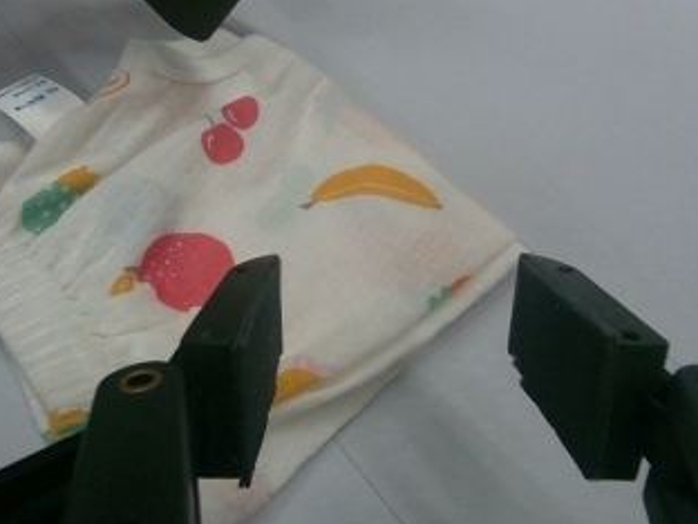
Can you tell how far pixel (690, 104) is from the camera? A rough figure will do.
It's roughly 21 cm from the lens.
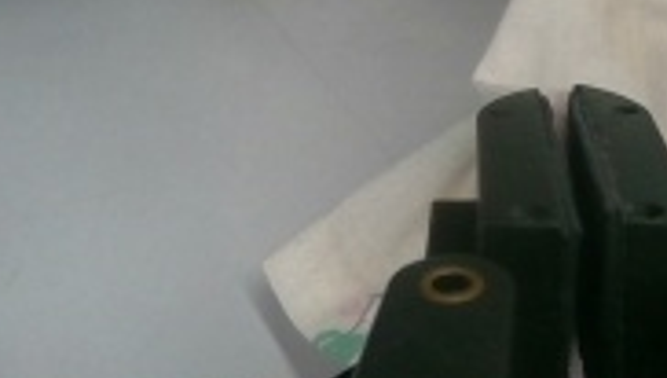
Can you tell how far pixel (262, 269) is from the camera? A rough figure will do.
It's roughly 21 cm from the lens.
